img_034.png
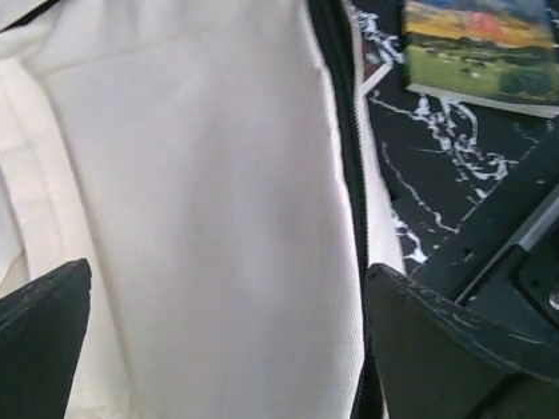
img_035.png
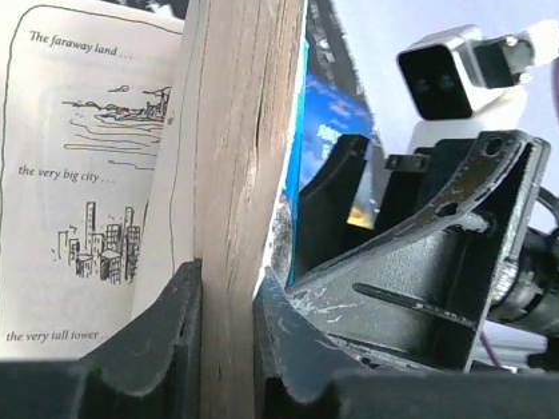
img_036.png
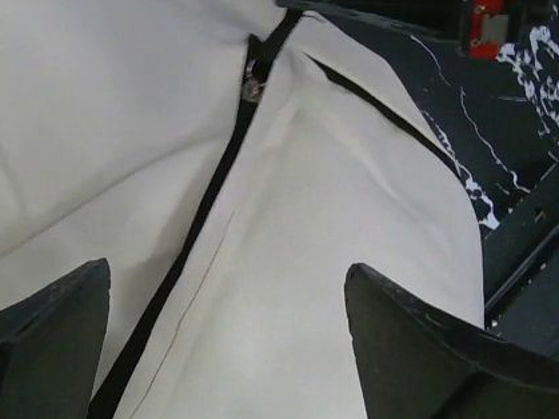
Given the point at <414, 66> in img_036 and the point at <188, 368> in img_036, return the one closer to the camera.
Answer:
the point at <188, 368> in img_036
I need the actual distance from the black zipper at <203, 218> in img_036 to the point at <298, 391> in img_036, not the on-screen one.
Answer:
9.3 centimetres
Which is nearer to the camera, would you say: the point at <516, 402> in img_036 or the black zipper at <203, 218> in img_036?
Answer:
the point at <516, 402> in img_036
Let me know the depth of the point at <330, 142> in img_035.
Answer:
53.3 centimetres
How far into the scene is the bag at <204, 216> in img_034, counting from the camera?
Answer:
23.5 centimetres
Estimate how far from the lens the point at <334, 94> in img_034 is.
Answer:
18.8 centimetres
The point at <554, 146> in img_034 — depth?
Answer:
49.0 centimetres
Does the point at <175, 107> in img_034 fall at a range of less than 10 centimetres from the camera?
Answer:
no
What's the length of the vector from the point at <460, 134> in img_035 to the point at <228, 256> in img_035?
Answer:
18.4 centimetres
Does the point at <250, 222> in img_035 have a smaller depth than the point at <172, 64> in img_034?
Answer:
yes
